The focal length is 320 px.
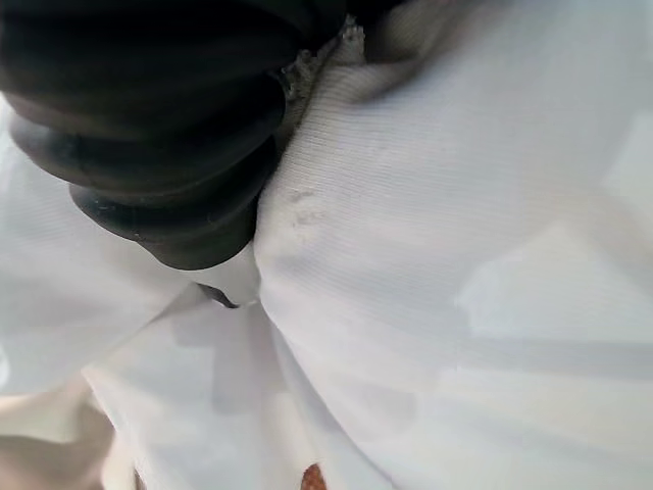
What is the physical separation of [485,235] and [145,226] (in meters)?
0.063

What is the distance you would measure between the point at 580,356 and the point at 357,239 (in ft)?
0.151

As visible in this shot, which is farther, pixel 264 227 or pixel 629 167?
pixel 264 227

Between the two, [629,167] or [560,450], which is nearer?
[629,167]

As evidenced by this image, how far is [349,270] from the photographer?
0.065 meters

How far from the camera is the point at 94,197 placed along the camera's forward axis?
6.1 cm

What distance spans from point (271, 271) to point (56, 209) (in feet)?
0.166

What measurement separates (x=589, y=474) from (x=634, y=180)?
65 millimetres

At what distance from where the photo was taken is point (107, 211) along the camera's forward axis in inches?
2.41

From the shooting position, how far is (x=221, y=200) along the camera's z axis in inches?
2.48

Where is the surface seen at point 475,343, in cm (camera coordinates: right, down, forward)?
(3.3, 1.7, 6.4)

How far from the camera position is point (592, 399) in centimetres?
6.1

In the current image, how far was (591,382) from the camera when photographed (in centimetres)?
6.0

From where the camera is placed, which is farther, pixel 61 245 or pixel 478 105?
pixel 61 245

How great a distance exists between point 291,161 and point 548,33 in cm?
4.3

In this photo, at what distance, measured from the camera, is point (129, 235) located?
0.063m

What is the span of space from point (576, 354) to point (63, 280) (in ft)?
0.374

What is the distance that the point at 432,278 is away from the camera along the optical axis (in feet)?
0.205

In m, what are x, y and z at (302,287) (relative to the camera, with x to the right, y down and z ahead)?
(-0.002, 0.006, 0.072)

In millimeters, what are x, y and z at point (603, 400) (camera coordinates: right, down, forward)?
(55, 27, 61)

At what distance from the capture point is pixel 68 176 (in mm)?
57
